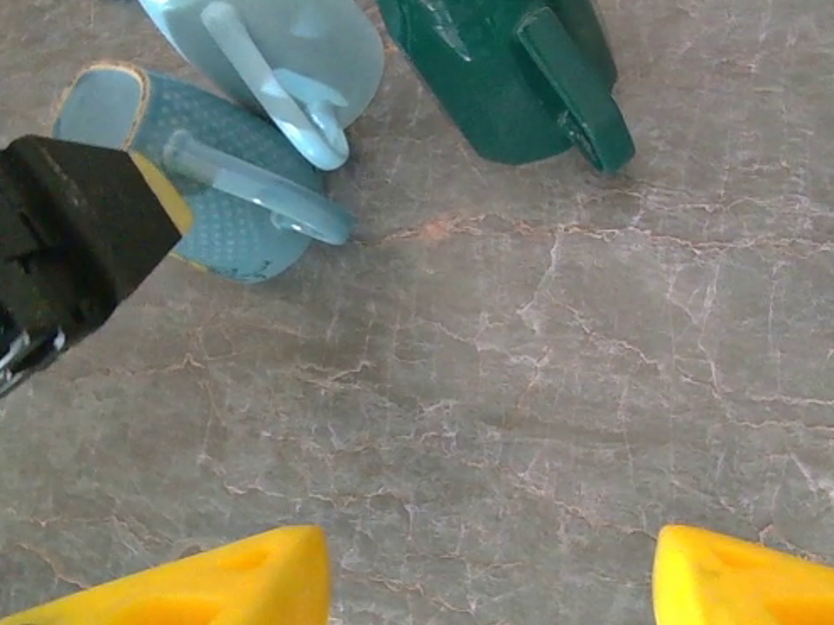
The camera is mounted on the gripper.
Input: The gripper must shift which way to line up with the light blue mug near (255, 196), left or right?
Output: Hmm, left.
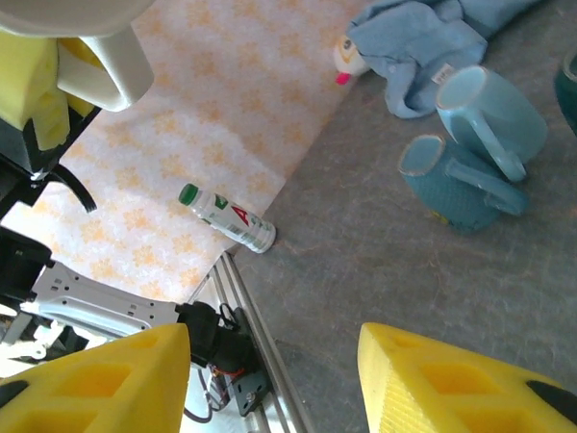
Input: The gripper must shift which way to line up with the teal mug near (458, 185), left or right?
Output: Hmm, right.
